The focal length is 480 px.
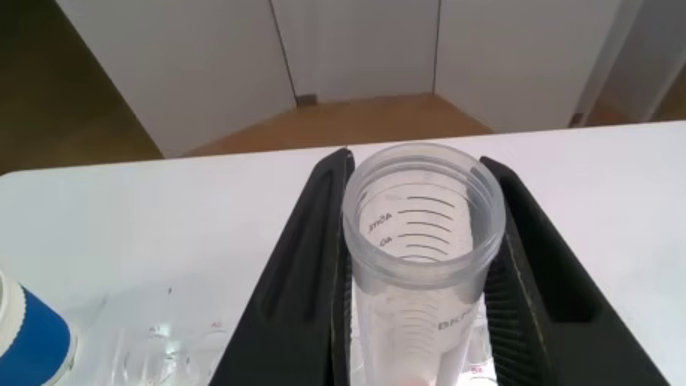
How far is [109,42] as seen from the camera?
1030 millimetres

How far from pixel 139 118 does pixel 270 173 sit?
3.038 feet

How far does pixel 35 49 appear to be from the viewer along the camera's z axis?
1.724m

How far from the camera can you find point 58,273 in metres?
0.391

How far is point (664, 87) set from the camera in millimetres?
1134

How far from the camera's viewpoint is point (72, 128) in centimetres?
150.8

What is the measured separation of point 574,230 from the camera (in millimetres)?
363

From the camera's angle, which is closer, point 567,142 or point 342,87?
point 567,142

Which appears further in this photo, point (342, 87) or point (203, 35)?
point (342, 87)

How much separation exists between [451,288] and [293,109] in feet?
4.441

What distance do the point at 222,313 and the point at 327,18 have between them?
948 mm

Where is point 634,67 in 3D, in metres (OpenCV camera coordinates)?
(0.725, -0.311, 1.154)

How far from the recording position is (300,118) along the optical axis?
139.4cm

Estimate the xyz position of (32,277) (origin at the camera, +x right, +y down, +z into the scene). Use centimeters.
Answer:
(-24.6, 6.7, 39.1)

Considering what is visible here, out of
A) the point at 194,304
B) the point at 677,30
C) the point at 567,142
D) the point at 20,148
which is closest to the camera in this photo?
the point at 194,304

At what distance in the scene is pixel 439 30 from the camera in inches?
47.20

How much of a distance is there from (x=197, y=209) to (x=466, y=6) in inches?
35.64

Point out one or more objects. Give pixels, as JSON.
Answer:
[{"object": "tube", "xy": [422, 245]}]
